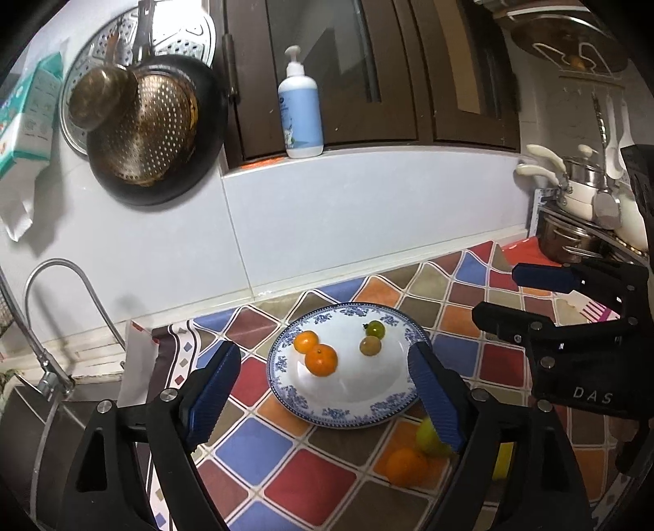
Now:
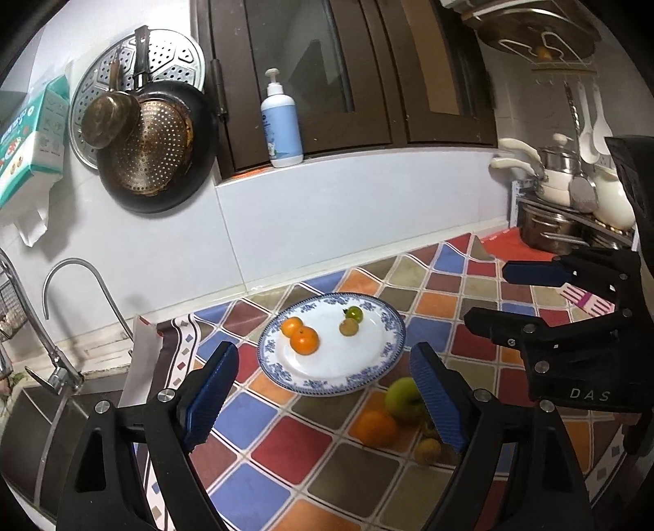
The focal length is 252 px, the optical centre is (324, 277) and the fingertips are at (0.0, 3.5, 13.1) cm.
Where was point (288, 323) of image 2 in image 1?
[302, 338]
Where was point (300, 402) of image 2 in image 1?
[318, 434]
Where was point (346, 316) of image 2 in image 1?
[367, 332]
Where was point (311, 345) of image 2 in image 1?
[329, 367]
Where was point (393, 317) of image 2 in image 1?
[418, 334]
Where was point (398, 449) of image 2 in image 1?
[427, 487]
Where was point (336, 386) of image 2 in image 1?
[360, 417]
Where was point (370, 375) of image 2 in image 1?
[397, 404]
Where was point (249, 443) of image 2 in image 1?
[262, 479]
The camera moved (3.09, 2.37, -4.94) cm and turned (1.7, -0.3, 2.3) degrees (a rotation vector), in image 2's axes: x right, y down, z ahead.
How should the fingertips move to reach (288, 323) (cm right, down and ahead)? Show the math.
In image 1: (302, 338)
Lens distortion: small
Without the rotation = (302, 338) rotated by (-1.7, 0.3, -2.3) degrees = (306, 347)
Disparity in y = 347 - 323 = 24 px
Pixels from centre = 347 - 277 = 70 px
Depth = (focal length × move down - pixels from centre × move ahead) / disparity = (252 × 2.37 - 70 × (-4.94)) / 24 = (597.24 - (-345.8)) / 24 = 943.04 / 24 = 39.3 cm
Right of the camera ≈ -5.7 cm
Down from the camera ≈ 7.4 cm
From the fingertips = (right, down, depth) - fingertips = (-5.7, 7.4, 39.3) - (0.0, 3.5, 13.1) = (-5.7, 3.9, 26.2) cm
If I closed now, would that point be between the fingertips? no
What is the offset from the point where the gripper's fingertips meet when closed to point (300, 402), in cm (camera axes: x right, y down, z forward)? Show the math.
In image 1: (318, 434)
Lens distortion: too large to triangulate
Depth ≈ 27.9 cm
Right of the camera ≈ -2.9 cm
Down from the camera ≈ 15.3 cm
From the fingertips = (right, down, depth) - fingertips = (-2.9, 15.3, 27.9) - (0.0, 3.5, 13.1) = (-2.9, 11.8, 14.8) cm
If I closed now, would that point be between the fingertips? no
